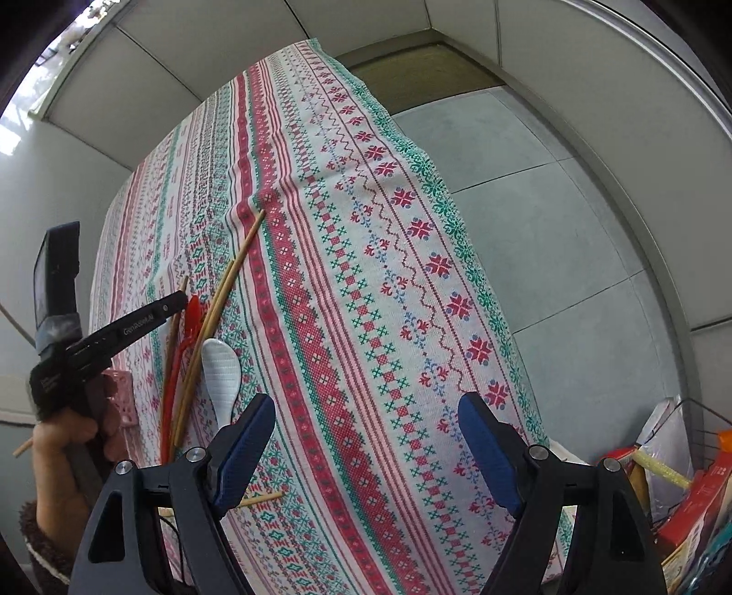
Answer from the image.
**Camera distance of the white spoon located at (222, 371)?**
roughly 20.6 centimeters

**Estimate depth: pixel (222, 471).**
roughly 6.7 centimeters

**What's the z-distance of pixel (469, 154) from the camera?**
roughly 52.0 centimeters

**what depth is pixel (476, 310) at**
roughly 16.5 centimeters

